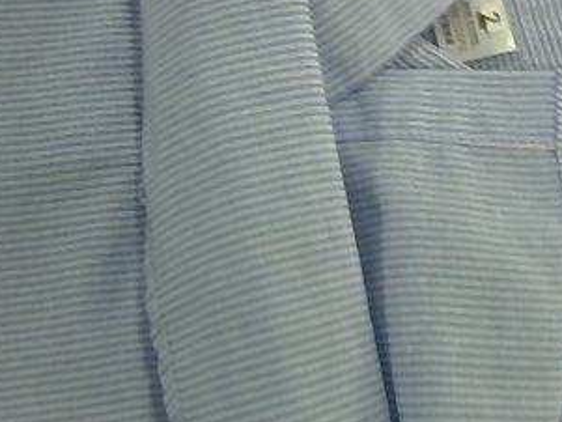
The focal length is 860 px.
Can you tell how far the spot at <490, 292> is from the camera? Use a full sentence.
Looking through the camera, the spot at <490, 292> is about 0.235 metres away.
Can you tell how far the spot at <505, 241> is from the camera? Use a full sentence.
Looking through the camera, the spot at <505, 241> is about 0.238 metres away.
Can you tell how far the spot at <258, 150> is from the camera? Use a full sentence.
Looking through the camera, the spot at <258, 150> is about 0.235 metres away.
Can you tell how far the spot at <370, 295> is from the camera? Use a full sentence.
Looking through the camera, the spot at <370, 295> is about 0.243 metres away.
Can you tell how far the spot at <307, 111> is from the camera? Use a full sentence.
Looking through the camera, the spot at <307, 111> is about 0.238 metres away.
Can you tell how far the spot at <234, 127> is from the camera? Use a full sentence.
Looking through the camera, the spot at <234, 127> is about 0.237 metres away.
